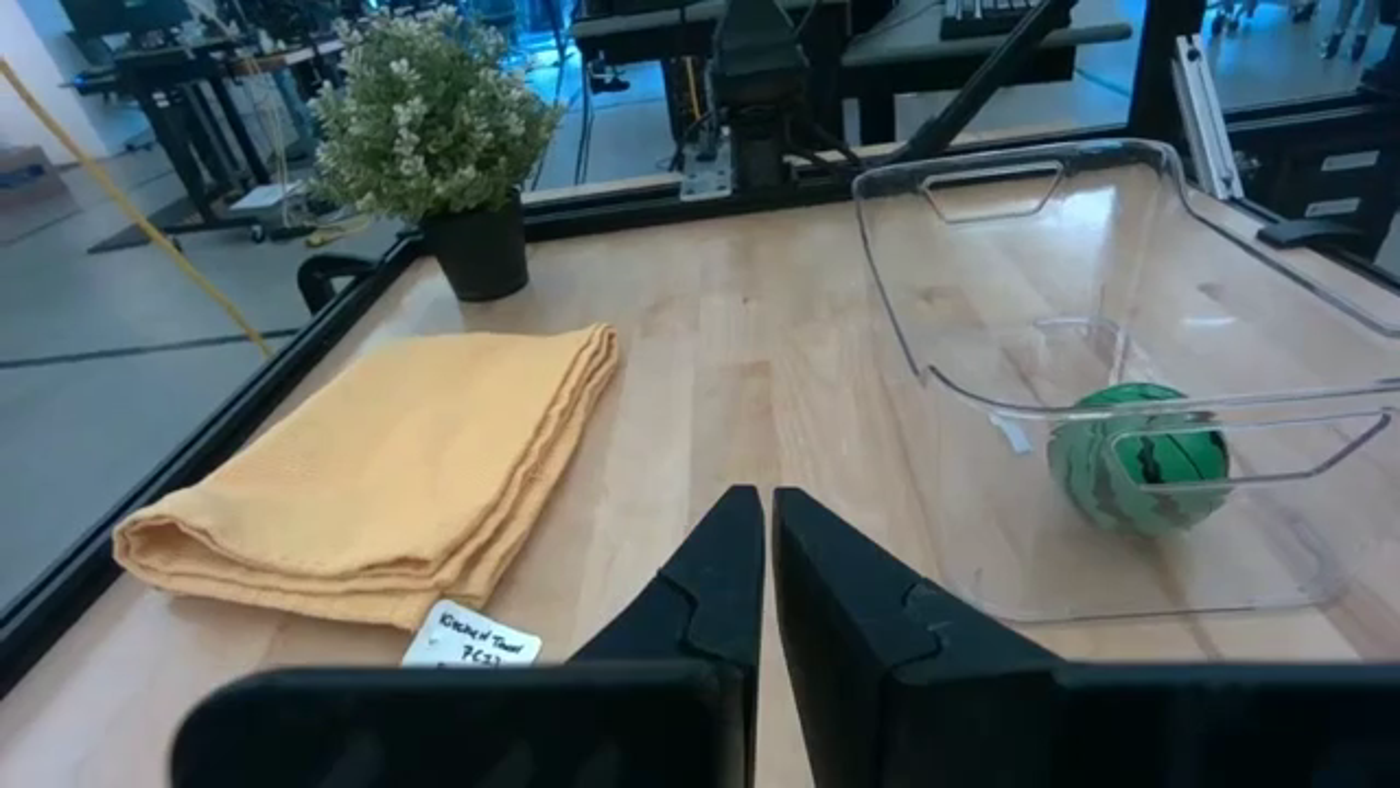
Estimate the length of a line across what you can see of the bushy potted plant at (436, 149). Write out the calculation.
Actual size: about 14.4 cm
Edges: (322, 127), (530, 168)
Size in pixels = sqrt((530 - 322)^2 + (168 - 127)^2) = 212 px
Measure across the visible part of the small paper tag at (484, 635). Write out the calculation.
Actual size: about 5.0 cm
Edges: (418, 632), (538, 639)
Size in pixels = sqrt((538 - 418)^2 + (639 - 632)^2) = 120 px
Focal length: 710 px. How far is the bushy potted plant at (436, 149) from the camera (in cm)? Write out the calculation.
Depth = focal length * actual size / size in pixels = 710 * 14.4 / 212 = 48.2 cm
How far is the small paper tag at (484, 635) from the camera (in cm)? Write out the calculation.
Depth = focal length * actual size / size in pixels = 710 * 5.0 / 120 = 29.6 cm
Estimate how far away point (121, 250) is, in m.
3.779
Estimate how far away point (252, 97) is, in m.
3.518
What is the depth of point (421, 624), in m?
0.296
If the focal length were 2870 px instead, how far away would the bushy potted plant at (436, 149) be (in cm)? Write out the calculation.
Depth = focal length * actual size / size in pixels = 2870 * 14.4 / 212 = 194.9 cm
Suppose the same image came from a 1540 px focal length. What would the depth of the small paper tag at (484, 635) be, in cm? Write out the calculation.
Depth = focal length * actual size / size in pixels = 1540 * 5.0 / 120 = 64.2 cm
